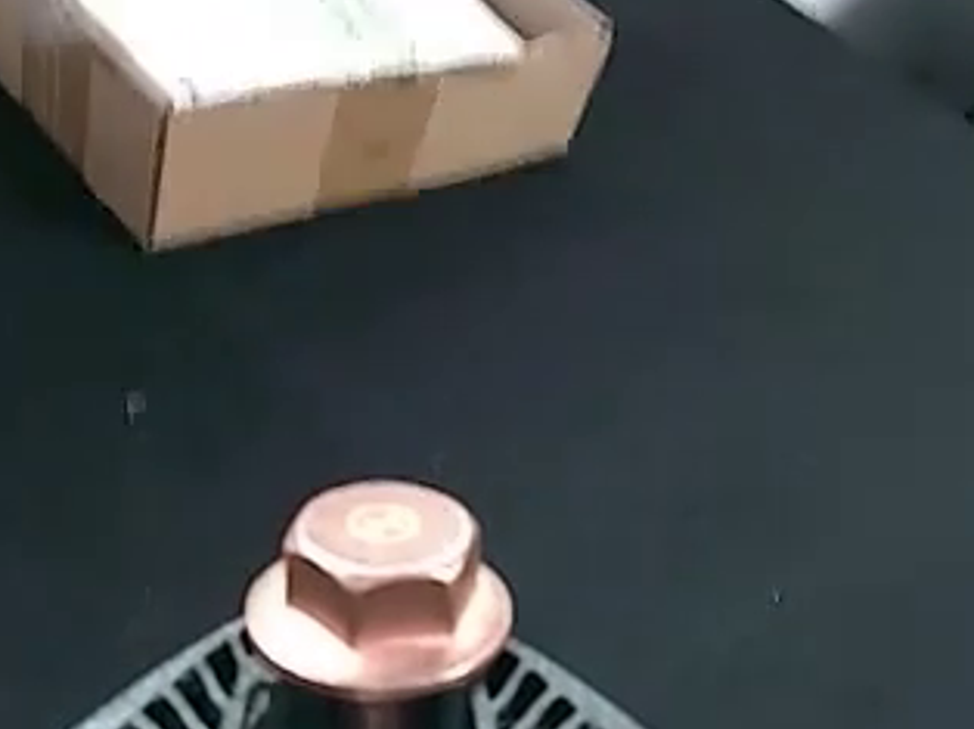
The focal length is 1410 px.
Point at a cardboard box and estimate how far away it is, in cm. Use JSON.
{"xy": [280, 156], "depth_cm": 41.6}
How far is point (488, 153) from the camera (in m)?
0.483
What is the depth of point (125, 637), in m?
0.316
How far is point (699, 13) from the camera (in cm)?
66.5
